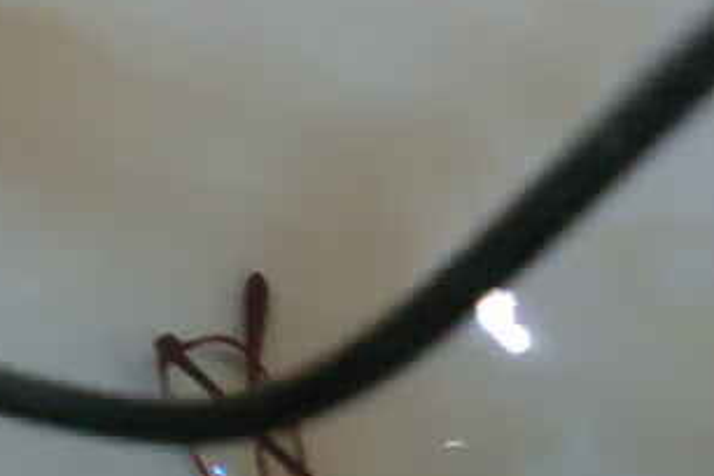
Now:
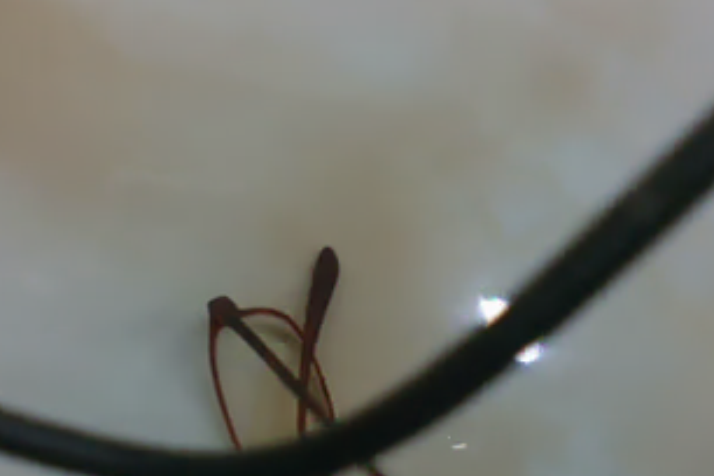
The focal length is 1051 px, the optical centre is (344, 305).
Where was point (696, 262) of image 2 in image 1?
[687, 263]
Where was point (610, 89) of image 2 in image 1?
[602, 94]
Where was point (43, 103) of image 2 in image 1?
[42, 114]
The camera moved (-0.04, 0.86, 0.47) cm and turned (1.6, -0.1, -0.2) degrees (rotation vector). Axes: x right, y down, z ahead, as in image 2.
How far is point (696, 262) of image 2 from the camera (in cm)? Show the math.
Match in image 1: (687, 263)
Lens distortion: small
With the camera's turn undone = (687, 263) rotated by (-1.6, 0.1, 0.2) degrees = (689, 294)
Shift in y = 294 - 262 = 32 px
Pixels from centre = 294 - 305 = -11 px
Depth = (focal length * move down - pixels from centre * move ahead) / shift = (1051 * 0.86 - (-11) * 0.47) / 32 = (903.86 - (-5.17)) / 32 = 909.03 / 32 = 28.4 cm
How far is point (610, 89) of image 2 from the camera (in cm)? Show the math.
Match in image 1: (602, 94)
Lens distortion: small
With the camera's turn undone = (602, 94) rotated by (-1.6, 0.1, 0.2) degrees = (603, 125)
Shift in y = 125 - 89 = 36 px
Pixels from centre = 125 - 305 = -180 px
Depth = (focal length * move down - pixels from centre * move ahead) / shift = (1051 * 0.86 - (-180) * 0.47) / 36 = (903.86 - (-84.6)) / 36 = 988.46 / 36 = 27.5 cm
